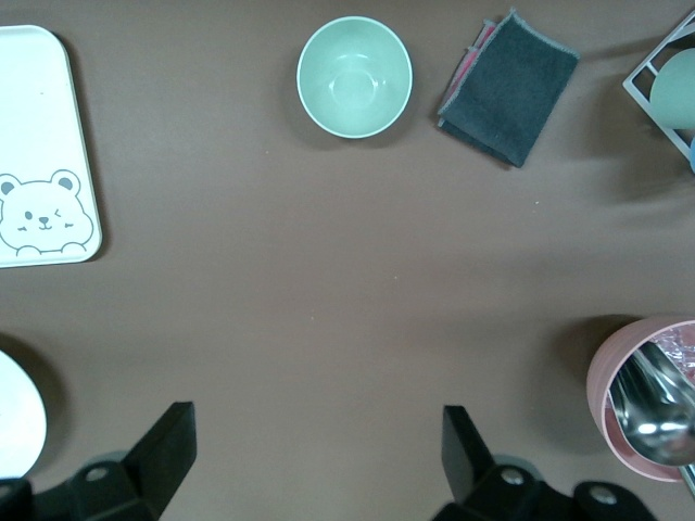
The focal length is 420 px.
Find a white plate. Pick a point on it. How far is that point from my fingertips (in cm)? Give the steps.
Where the fingertips would meet: at (322, 415), depth ≈ 16.4 cm
White plate: at (49, 219), depth ≈ 51.1 cm
Forward = object depth - fingertip depth = 51.1 - 16.4 = 34.7 cm
Right of the fingertips ≈ -35.8 cm
Down from the fingertips ≈ -11.2 cm
Straight-line distance = sqrt(forward^2 + right^2 + down^2) = sqrt(34.7^2 + (-35.8)^2 + (-11.2)^2) = 51.1 cm
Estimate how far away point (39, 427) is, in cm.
53.7
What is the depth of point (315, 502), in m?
0.593
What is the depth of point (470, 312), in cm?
54.2
